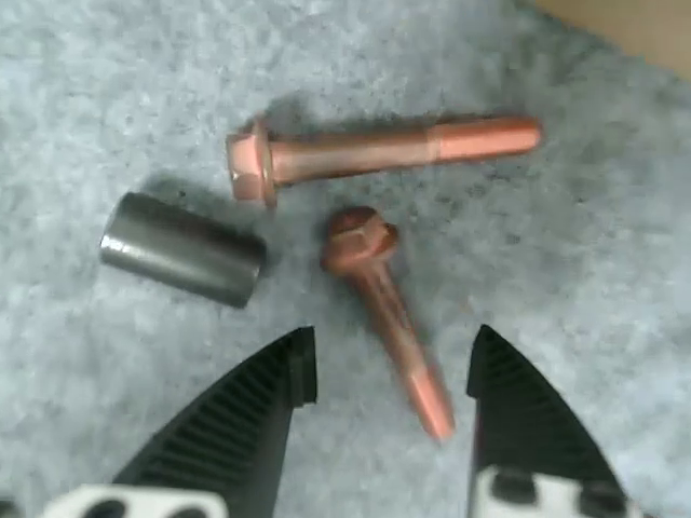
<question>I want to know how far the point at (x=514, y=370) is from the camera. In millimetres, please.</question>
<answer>108 mm.</answer>
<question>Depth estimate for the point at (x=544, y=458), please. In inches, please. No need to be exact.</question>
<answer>3 in.</answer>
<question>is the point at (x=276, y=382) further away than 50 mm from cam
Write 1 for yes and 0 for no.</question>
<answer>1</answer>
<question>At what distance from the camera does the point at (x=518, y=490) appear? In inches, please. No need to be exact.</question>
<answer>3 in.</answer>
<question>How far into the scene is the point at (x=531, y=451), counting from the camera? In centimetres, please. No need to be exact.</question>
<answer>8 cm.</answer>
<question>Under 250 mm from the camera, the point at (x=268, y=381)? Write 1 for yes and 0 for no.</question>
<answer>1</answer>
